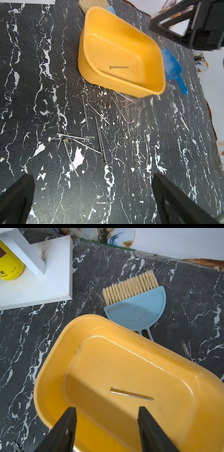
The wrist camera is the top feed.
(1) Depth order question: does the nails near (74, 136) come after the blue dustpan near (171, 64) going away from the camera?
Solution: no
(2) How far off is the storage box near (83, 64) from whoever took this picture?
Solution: 24.6 centimetres
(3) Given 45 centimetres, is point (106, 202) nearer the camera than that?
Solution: yes
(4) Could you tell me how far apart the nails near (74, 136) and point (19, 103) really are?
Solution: 11.4 centimetres
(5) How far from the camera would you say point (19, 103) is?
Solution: 20.0 centimetres
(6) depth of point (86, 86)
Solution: 28.7 centimetres
